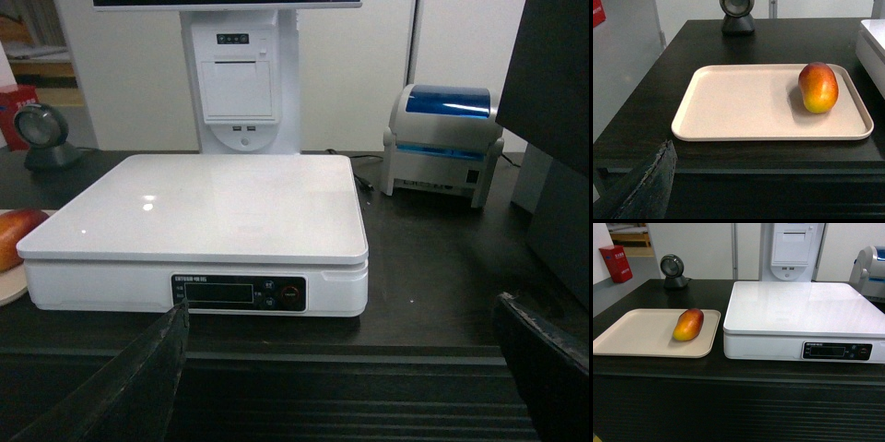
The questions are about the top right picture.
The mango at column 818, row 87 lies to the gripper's right.
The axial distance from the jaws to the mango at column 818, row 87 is 0.296m.
